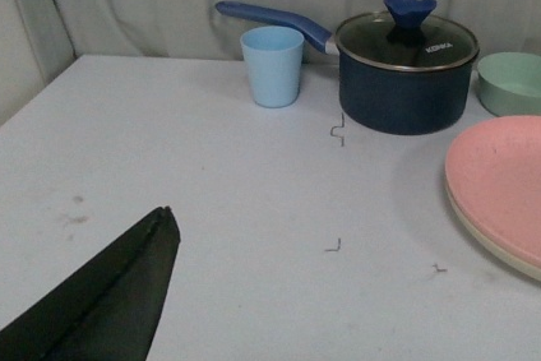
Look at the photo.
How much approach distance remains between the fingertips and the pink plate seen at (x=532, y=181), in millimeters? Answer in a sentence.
The remaining forward travel before the fingers are even with the pink plate seen at (x=532, y=181) is 320 millimeters.
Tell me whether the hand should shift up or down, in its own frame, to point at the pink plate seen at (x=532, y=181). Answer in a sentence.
In the tool frame, the vertical direction toward the pink plate seen at (x=532, y=181) is down.
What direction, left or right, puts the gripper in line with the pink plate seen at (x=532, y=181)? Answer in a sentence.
In this image, the pink plate seen at (x=532, y=181) sits on the gripper's right.
